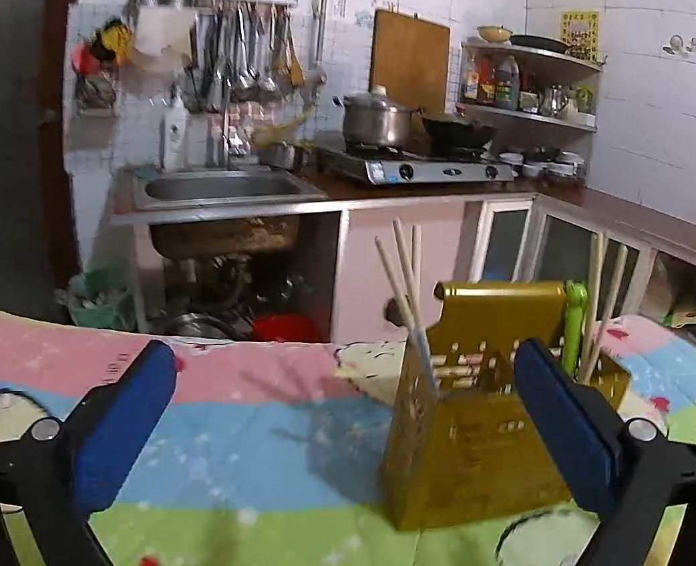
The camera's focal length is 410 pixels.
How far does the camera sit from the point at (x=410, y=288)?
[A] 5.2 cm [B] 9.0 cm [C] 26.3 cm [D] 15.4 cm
C
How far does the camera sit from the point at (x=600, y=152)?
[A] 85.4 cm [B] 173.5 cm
B
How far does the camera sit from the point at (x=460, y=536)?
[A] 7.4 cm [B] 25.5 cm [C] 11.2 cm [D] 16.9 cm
B
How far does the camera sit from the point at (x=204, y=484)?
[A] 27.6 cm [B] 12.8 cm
A
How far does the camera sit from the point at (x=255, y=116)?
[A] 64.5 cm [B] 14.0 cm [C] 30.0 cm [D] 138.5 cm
D
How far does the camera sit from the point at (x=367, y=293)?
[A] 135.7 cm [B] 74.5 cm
A
